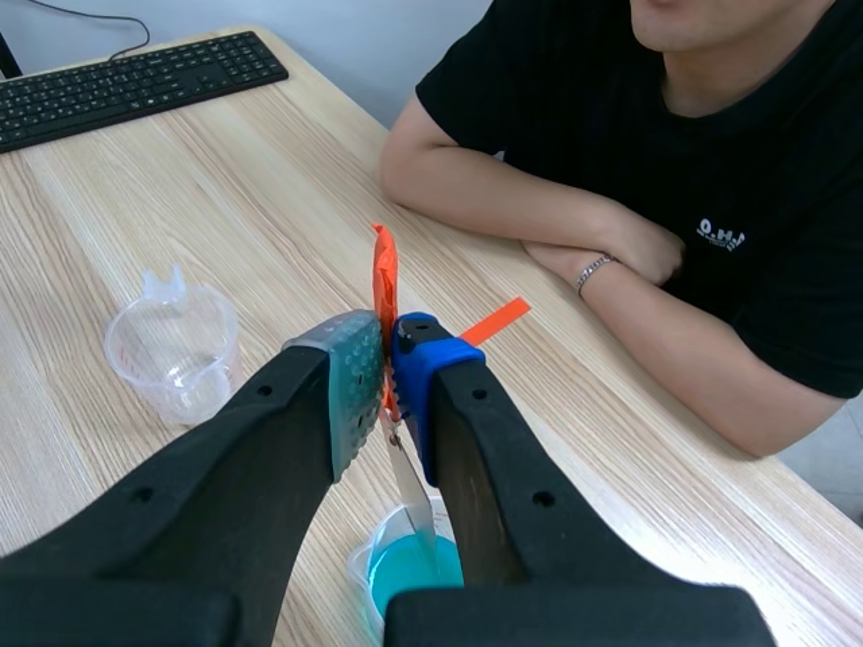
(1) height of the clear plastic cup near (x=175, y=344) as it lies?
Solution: 8.8 cm
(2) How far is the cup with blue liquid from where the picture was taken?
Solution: 37.6 cm
